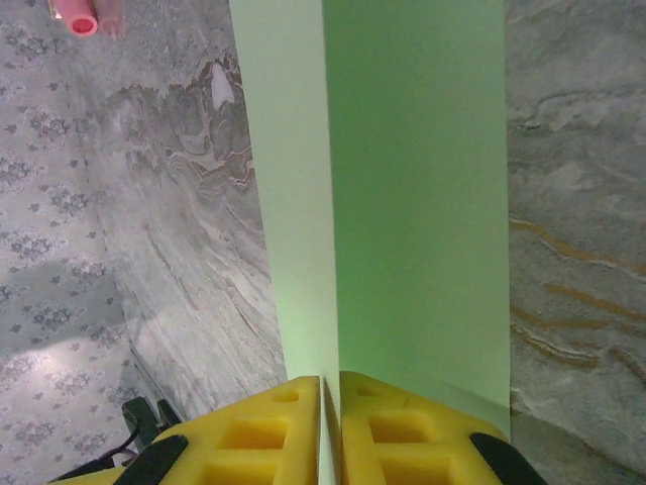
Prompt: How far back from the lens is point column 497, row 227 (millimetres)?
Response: Roughly 80 mm

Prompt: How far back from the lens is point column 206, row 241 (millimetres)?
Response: Roughly 225 mm

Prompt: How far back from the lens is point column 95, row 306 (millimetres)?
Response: Roughly 644 mm

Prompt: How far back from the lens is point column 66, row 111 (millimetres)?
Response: Roughly 601 mm

